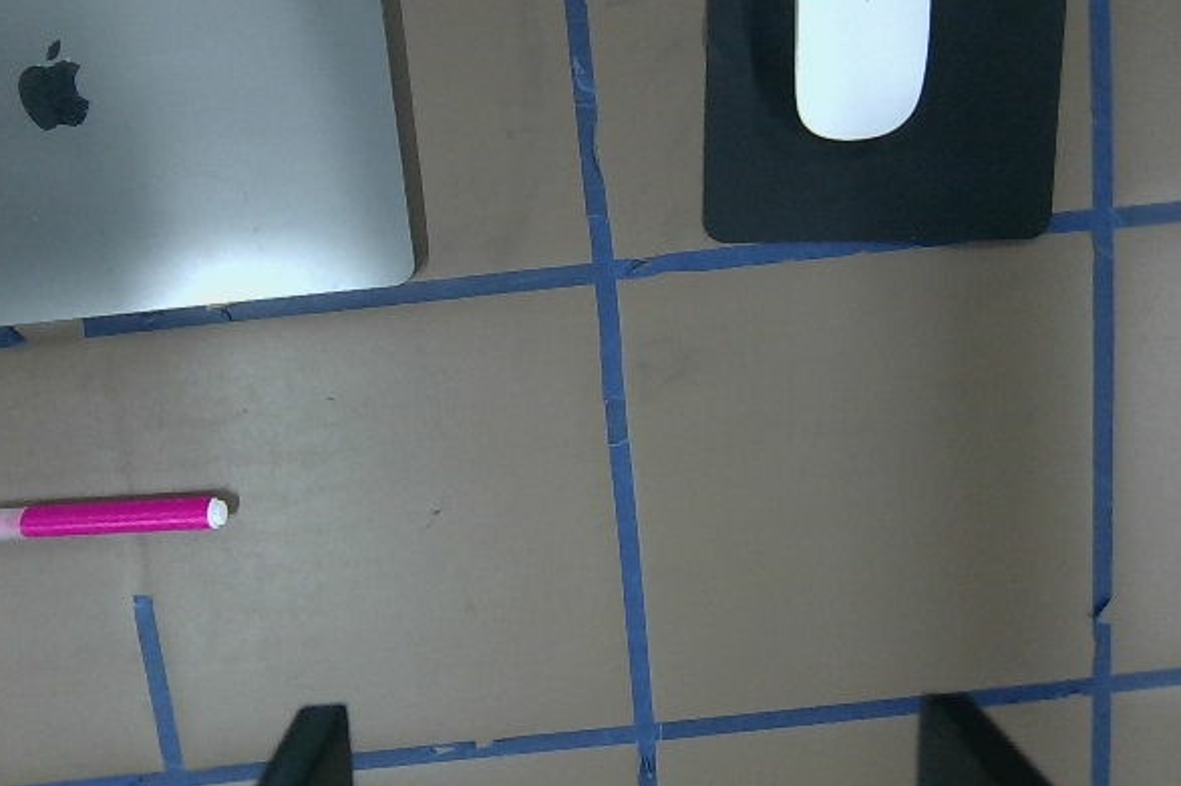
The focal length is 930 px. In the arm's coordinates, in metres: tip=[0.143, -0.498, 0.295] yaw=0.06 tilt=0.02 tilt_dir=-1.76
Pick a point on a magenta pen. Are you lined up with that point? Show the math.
Magenta pen: at (145, 515)
Spot straight below the gripper: (589, 435)
Error right in the image ≈ -0.214 m
Error up in the image ≈ -0.033 m
Image right, in the arm's axes = (cos(yaw), sin(yaw)) = (cos(0.06), sin(0.06)) = (0.998, 0.060)
Image up, in the arm's axes = (-sin(yaw), cos(yaw)) = (-0.060, 0.998)
Move = error right × image right + error up × image up = -0.214 × (0.998, 0.060) + (-0.033) × (-0.060, 0.998) = (-0.212, -0.046) m
Target = tip + move = (0.143, -0.498) + (-0.212, -0.046) = (-0.069, -0.544) m
Length of the move = √((-0.212)² + (-0.046)²) = 0.217 m
Lined up (within 0.02 m)? 0.217 ≥ 0.02, so no
